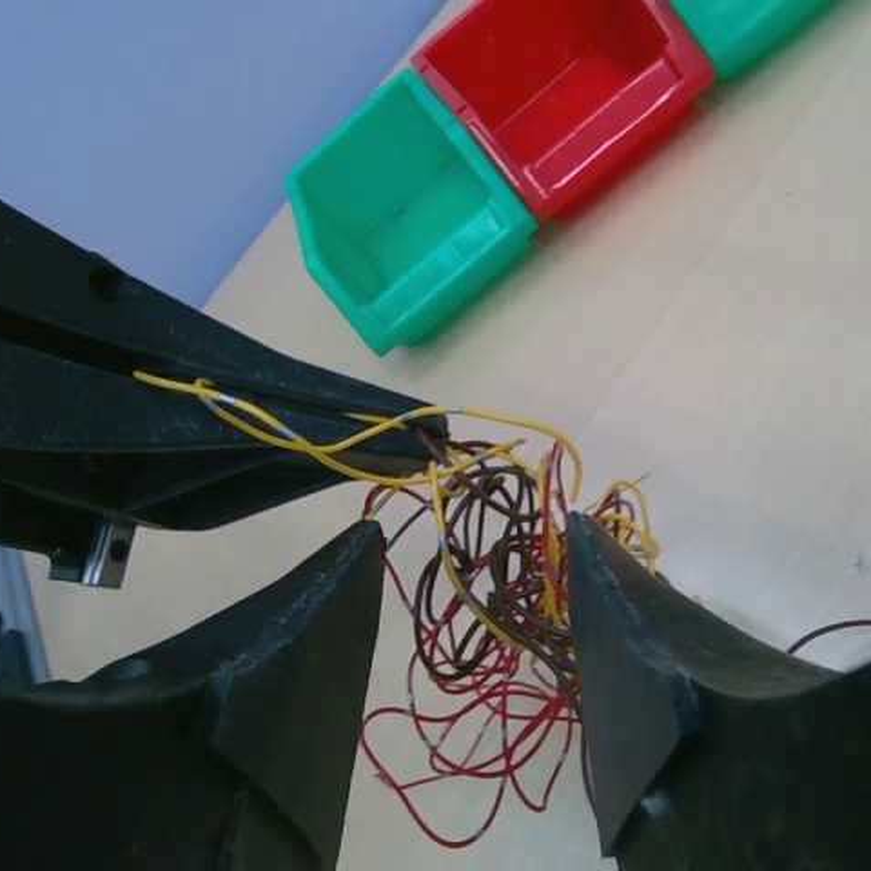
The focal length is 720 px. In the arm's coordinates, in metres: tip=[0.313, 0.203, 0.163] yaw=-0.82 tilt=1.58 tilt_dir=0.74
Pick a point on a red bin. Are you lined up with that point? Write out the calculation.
Red bin: at (565, 86)
Spot straight below the gripper: (710, 729)
Gap right in the image ≈ -0.002 m
Gap up in the image ≈ 0.432 m
Image right, in the arm's axes = (cos(yaw), sin(yaw)) = (cos(-0.82), sin(-0.82)) = (0.682, -0.731)
Image up, in the arm's axes = (-sin(yaw), cos(yaw)) = (0.731, 0.682)
Move = gap right × image right + gap up × image up = -0.002 × (0.682, -0.731) + 0.432 × (0.731, 0.682) = (0.314, 0.296) m
New position = tip + move = (0.313, 0.203) + (0.314, 0.296) = (0.627, 0.499) m
Distance to move = √(0.314² + 0.296²) = 0.432 m
Lined up (within 0.02 m)? 0.432 ≥ 0.02, so no
